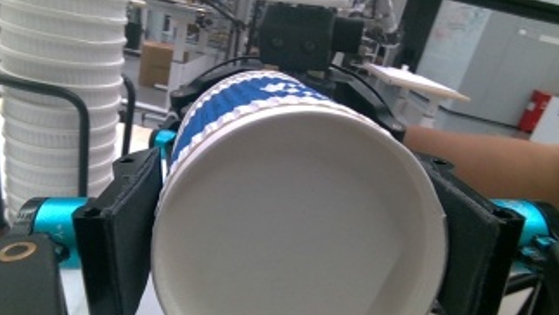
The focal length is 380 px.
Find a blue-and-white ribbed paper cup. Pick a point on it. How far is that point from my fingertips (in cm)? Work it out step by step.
Where the fingertips would meet: at (276, 195), depth ≈ 11.4 cm
Blue-and-white ribbed paper cup: at (298, 236), depth ≈ 8.1 cm
Forward = object depth - fingertip depth = 8.1 - 11.4 = -3.3 cm
Right of the fingertips ≈ 0.2 cm
Down from the fingertips ≈ 0.7 cm
Distance = √(forward² + right² + down²) = √((-3.3)² + 0.2² + 0.7²) = 3.4 cm
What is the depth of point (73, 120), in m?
0.24
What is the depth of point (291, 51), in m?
0.21
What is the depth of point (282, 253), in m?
0.08
